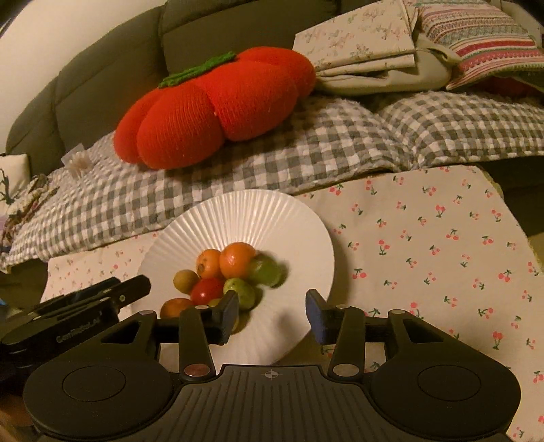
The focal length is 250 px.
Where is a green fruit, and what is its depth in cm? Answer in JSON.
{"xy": [244, 290], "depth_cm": 22.4}
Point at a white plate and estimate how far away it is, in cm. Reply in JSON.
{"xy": [278, 224], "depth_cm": 27.1}
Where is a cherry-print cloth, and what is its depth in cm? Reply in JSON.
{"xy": [433, 244], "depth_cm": 23.0}
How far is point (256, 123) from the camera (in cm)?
30.5
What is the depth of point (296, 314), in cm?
20.0
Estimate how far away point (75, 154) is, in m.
0.487
